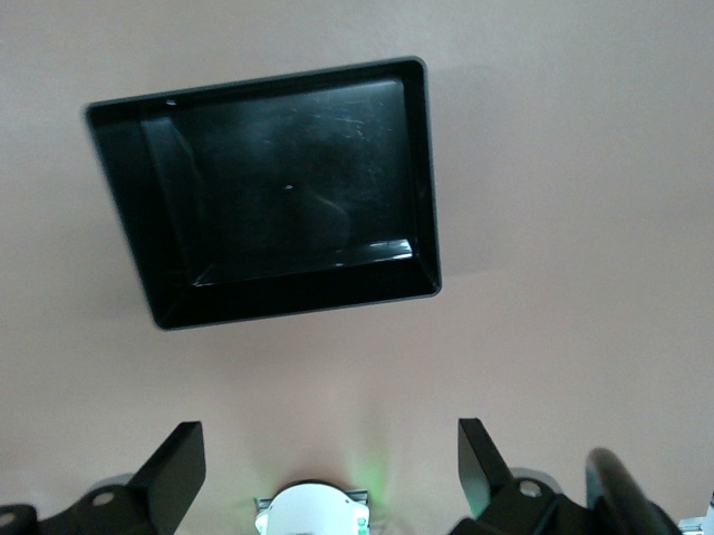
1. Work out whether the surface at (121, 300) or the surface at (576, 454) is the more distant one.
the surface at (576, 454)
2. What's the camera depth reading for the surface at (491, 415)?
655 millimeters
3. How far is the surface at (409, 140) from me, looking through this camera?
503 millimeters
4. Order the surface at (376, 183) and the surface at (570, 339) by distance to the camera: which is closest?
the surface at (376, 183)
5. What's the camera's distance to the surface at (634, 301)?
589 millimeters
6. The surface at (576, 454) is how far from the surface at (121, 300)?
724 millimeters
